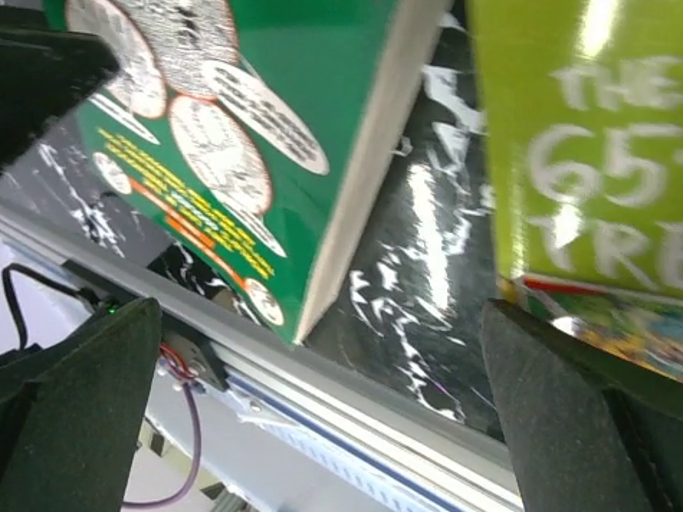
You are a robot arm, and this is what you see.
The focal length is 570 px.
The point at (x=555, y=496) lies at roughly 10.6 cm from the camera.
The scene depth at the point at (x=328, y=101) is 12.7 cm.
The scene depth at the point at (x=140, y=413) is 13.3 cm.
